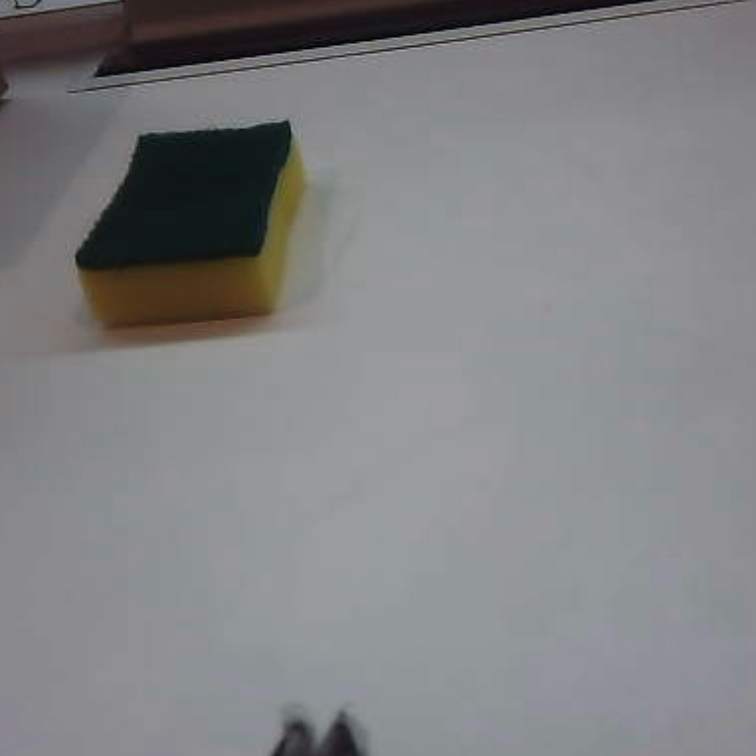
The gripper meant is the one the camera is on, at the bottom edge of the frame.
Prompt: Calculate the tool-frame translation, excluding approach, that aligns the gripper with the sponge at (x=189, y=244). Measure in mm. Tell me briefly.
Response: It's 78 mm left and 50 mm down.

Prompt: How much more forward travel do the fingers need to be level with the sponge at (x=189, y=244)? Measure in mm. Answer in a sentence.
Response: In the gripper's forward direction, the gap from the tips to the sponge at (x=189, y=244) measures 247 mm.

